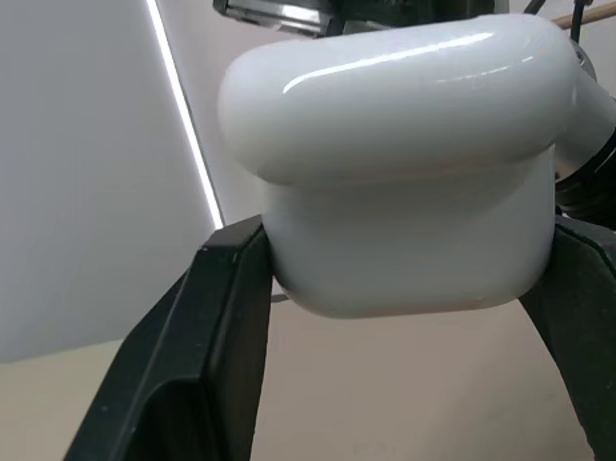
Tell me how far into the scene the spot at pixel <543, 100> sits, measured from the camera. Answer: 6.5cm
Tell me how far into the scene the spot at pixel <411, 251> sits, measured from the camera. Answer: 8.4cm
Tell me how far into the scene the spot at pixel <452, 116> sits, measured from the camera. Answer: 6.6cm
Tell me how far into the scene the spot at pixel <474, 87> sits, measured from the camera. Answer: 6.5cm
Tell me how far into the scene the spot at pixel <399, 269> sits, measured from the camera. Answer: 8.6cm
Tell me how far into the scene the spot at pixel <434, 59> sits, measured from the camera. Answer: 6.5cm
